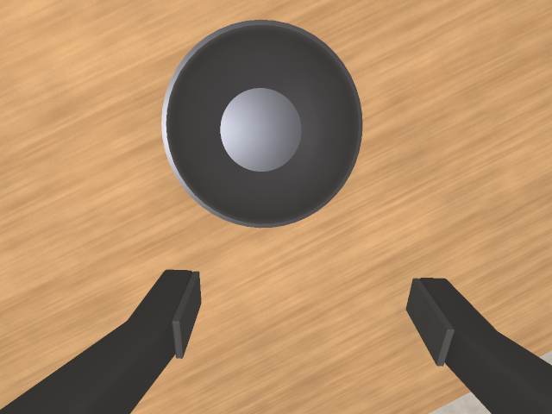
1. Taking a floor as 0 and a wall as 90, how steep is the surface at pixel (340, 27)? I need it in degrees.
0
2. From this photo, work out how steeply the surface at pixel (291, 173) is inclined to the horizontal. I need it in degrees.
24
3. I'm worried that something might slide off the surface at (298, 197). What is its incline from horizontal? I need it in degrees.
45
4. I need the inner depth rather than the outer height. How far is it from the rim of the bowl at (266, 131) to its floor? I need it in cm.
3
